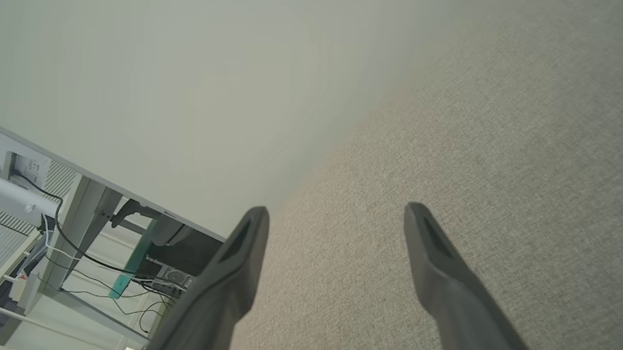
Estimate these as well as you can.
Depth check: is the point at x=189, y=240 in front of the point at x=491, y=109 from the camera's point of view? no
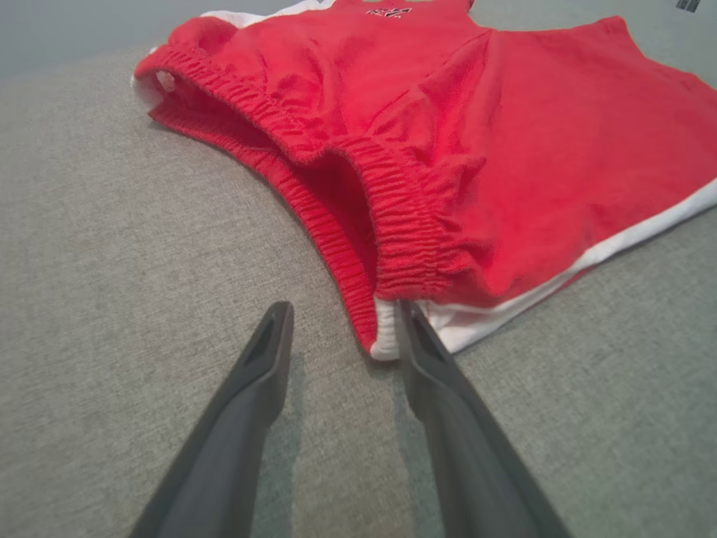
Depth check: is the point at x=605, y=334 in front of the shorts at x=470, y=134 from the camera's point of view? yes
